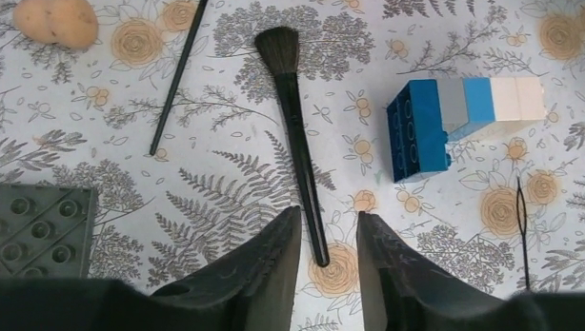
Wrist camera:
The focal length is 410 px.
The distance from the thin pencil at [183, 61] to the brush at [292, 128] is 10.3 cm.
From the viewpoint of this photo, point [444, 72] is 34.1 cm away.
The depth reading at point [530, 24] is 35.0 cm.
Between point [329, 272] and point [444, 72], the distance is 19.3 cm.
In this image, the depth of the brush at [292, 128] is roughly 31.7 cm.
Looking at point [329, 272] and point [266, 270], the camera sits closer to point [266, 270].
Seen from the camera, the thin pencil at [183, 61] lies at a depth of 33.3 cm.
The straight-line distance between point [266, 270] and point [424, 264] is 3.6 cm.
